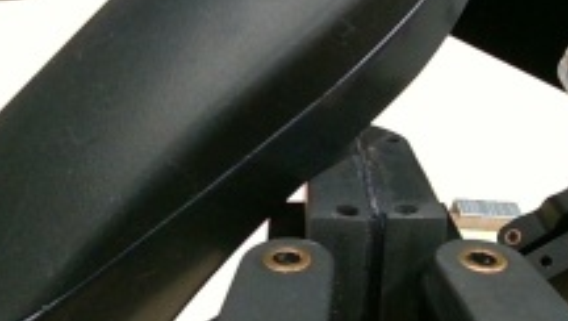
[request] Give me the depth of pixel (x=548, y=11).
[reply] 0.885 metres
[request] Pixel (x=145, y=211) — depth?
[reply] 0.079 metres
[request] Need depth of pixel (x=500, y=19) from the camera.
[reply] 0.953 metres
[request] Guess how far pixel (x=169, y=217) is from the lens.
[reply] 0.081 metres
